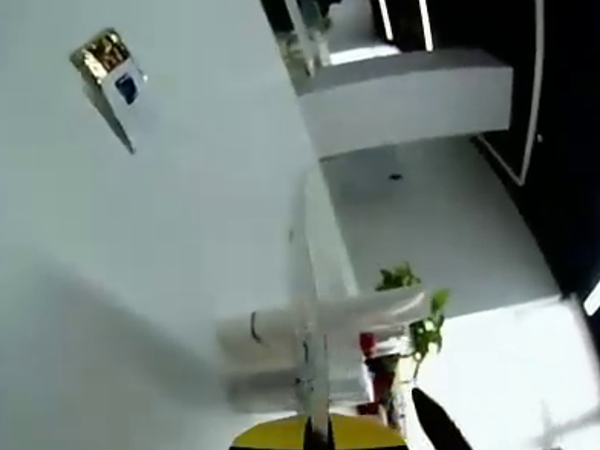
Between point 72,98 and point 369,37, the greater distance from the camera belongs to point 369,37.
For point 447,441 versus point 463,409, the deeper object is point 463,409.
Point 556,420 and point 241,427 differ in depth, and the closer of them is point 241,427.
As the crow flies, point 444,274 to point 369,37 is 4.3 meters.
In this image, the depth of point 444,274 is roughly 2.5 meters.
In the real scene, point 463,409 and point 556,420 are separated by 0.8 meters, point to point.
